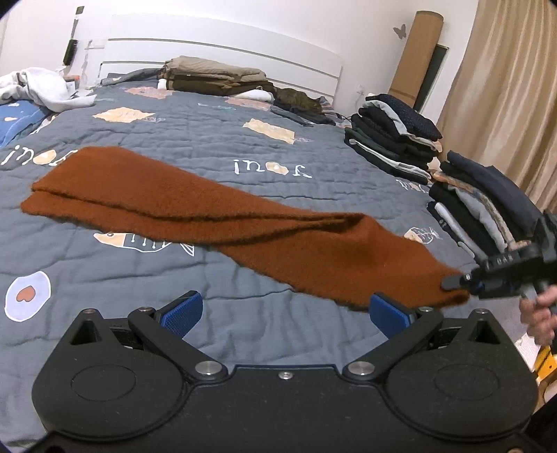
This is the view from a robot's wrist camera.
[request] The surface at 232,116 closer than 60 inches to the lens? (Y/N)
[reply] Y.
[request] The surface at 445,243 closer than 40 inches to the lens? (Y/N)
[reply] Y.
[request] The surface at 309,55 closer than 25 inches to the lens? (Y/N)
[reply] N.
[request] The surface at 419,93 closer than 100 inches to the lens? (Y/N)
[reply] Y.
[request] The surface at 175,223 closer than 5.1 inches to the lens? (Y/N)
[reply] N.
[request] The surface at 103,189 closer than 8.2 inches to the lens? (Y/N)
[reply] N.
